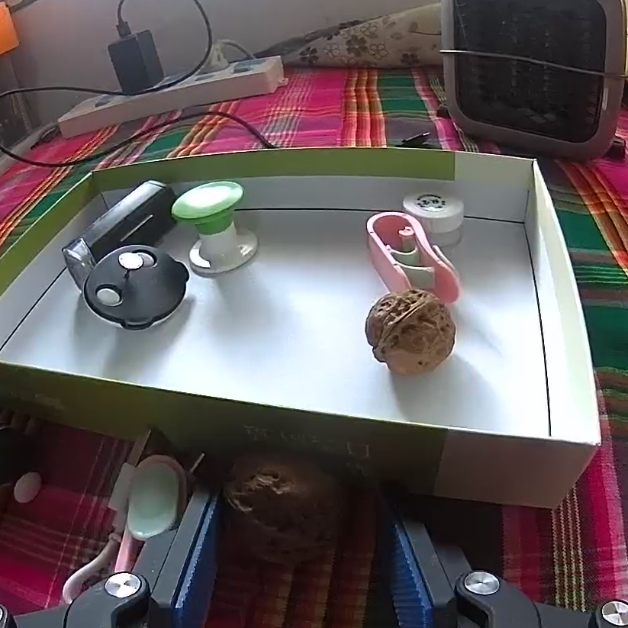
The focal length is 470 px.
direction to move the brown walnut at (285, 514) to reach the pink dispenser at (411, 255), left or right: right
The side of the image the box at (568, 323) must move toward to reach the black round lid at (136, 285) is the left.
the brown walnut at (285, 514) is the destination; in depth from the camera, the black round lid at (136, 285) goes closer
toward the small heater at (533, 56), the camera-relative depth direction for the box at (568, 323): farther
